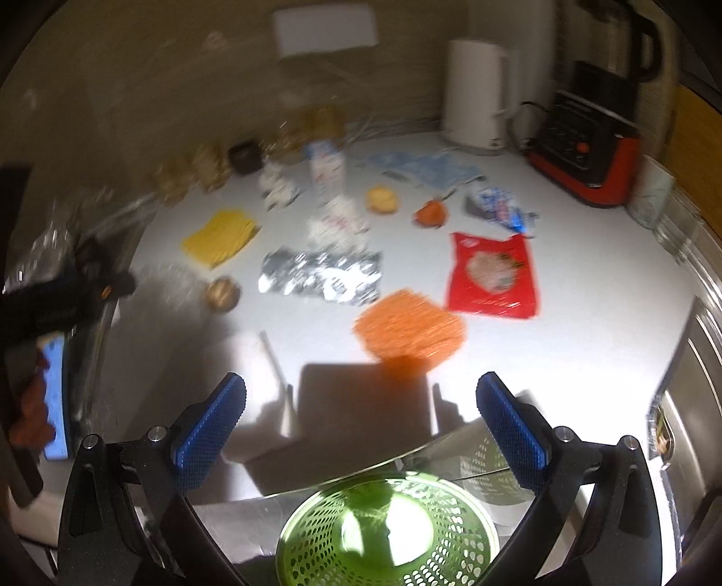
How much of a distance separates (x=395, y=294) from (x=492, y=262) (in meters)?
0.118

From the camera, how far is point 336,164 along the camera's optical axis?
1.081 ft

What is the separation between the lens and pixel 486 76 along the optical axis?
1.163 feet

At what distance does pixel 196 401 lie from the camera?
198mm

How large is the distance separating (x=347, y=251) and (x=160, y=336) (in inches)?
9.11

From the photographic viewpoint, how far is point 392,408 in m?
0.191

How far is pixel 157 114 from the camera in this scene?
348 millimetres

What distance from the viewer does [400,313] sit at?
21.8cm

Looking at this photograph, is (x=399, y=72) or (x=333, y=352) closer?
(x=333, y=352)

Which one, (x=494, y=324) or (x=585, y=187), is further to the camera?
(x=585, y=187)

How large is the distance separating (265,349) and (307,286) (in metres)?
0.072

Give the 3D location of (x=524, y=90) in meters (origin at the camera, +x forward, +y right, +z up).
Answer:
(0.386, 0.348, 0.437)

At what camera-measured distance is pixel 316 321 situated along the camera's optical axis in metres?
0.247

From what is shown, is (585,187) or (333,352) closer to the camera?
(333,352)

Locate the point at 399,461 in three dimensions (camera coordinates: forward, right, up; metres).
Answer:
(0.167, 0.027, -0.113)

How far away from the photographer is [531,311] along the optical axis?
8.90 inches

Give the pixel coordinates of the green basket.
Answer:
[387,536]

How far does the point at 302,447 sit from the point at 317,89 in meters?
0.604
